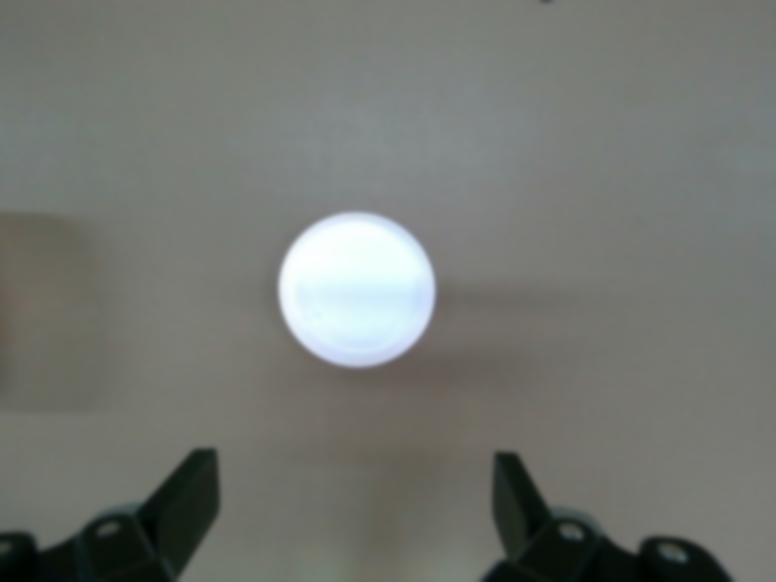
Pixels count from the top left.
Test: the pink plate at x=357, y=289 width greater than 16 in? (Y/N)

N.

